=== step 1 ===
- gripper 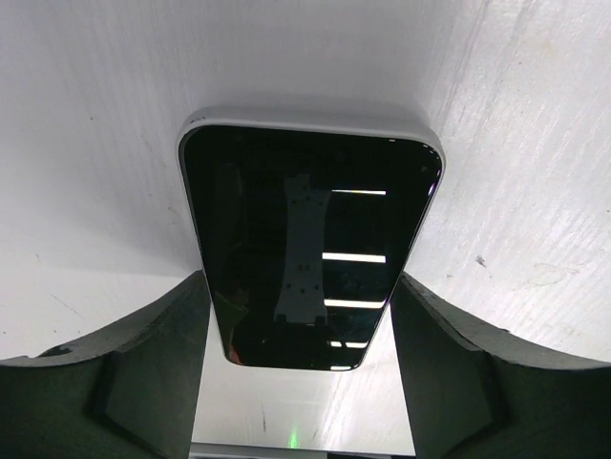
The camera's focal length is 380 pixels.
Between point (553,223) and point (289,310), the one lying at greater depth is point (289,310).
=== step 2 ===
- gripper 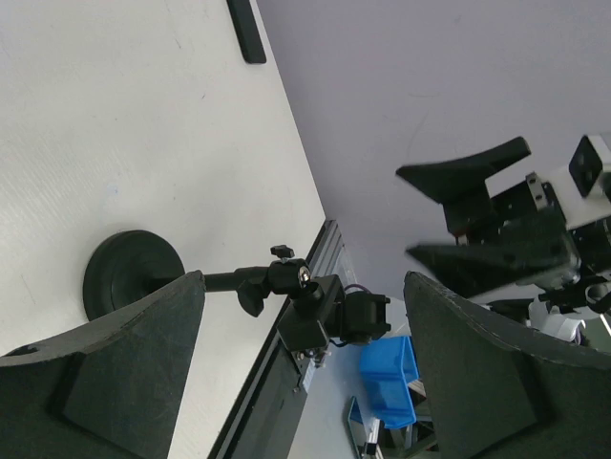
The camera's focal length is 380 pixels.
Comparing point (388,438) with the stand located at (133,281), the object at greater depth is point (388,438).
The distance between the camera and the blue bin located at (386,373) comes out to 92.4 cm.
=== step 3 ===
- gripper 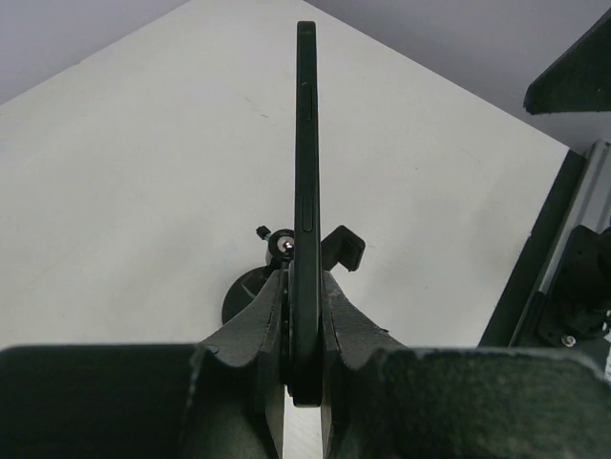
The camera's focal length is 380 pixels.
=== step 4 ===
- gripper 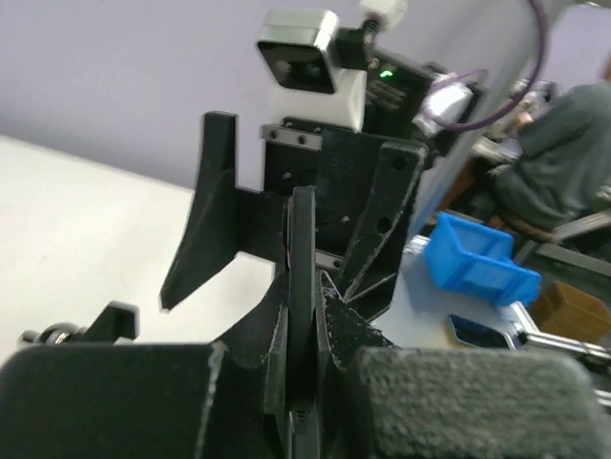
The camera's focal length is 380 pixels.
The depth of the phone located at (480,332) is 75.5 cm.
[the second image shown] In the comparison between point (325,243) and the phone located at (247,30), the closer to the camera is the phone located at (247,30).
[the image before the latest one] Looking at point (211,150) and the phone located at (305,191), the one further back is point (211,150).
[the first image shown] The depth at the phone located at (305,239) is 11.7 cm.
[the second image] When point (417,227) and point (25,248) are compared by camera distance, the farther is point (417,227).
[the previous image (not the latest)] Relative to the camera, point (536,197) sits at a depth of 55.7 cm.
